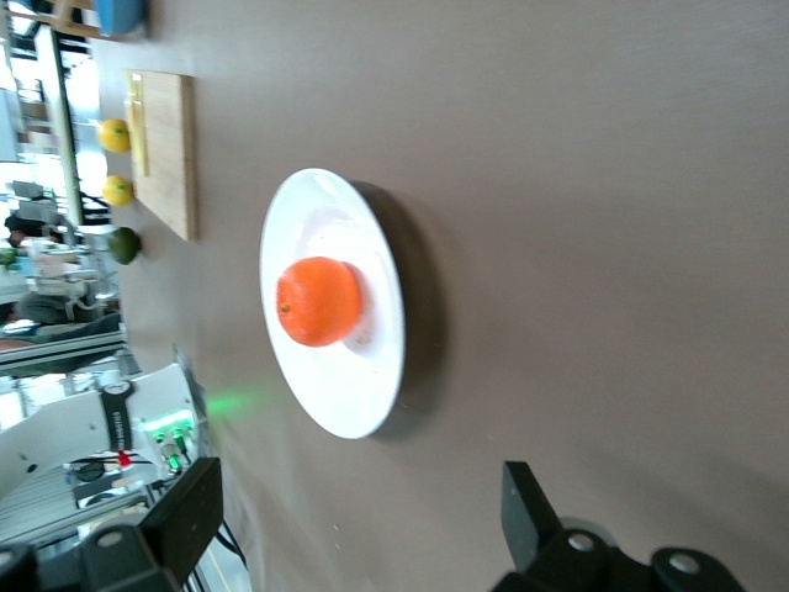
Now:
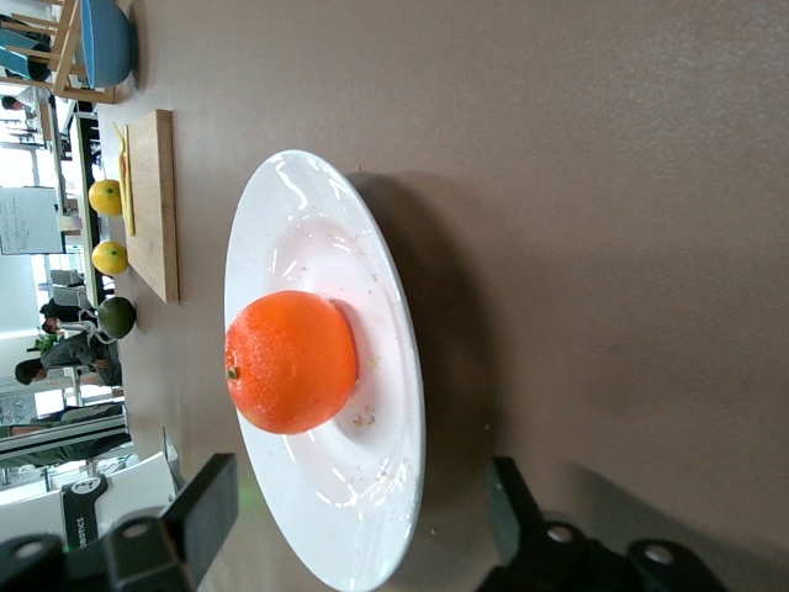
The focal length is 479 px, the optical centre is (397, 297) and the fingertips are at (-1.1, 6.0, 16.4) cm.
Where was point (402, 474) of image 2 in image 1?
[388, 373]
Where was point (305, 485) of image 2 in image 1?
[323, 377]
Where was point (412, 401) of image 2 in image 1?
[397, 331]
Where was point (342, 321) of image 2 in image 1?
[352, 278]
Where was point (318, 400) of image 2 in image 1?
[337, 327]
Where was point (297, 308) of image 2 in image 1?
[327, 270]
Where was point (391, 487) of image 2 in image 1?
[380, 380]
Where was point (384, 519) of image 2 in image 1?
[374, 398]
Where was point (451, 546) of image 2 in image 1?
[415, 413]
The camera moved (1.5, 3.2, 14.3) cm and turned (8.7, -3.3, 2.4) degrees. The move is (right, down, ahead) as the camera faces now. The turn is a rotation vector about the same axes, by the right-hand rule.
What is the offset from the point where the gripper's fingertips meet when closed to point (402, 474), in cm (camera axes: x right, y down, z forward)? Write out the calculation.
Match in image 1: (388, 373)
Lens distortion: small, but the parallax is too slight for a reliable depth
Depth by eye ≈ 19.0 cm
Right of the camera = (x - centre x) · depth / focal length = (402 - 397) · 19.0 / 479 = 0.2 cm
Down from the camera = (y - centre y) · depth / focal length = (474 - 297) · 19.0 / 479 = 7.0 cm
From the fingertips = (right, down, depth) - fingertips = (0.2, 7.0, 19.0) - (-1.1, 6.0, 16.4) = (1.3, 1.0, 2.6) cm
Would closing now pinch that exact spot? no
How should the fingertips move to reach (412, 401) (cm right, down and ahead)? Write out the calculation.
Match in image 1: (397, 331)
Lens distortion: small
Without the rotation = (397, 331) rotated by (-8.7, 3.3, -2.4) degrees = (428, 405)
Parallax in x = 428 - 412 = 16 px
Pixels from centre = 428 - 397 = 31 px
Depth = (focal length · move right - pixels from centre · move ahead) / parallax = (479 · 1.5 - 31 · 14.3) / 16 = (718.5 - 443.3) / 16 = 275.2 / 16 = 17.2 cm
Right of the camera = (x - centre x) · depth / focal length = (412 - 397) · 17.2 / 479 = 0.5 cm
Down from the camera = (y - centre y) · depth / focal length = (401 - 297) · 17.2 / 479 = 3.7 cm
From the fingertips = (right, down, depth) - fingertips = (0.5, 3.7, 17.2) - (-1.1, 6.0, 16.4) = (1.6, -2.3, 0.8) cm
Would closing now pinch that exact spot? no
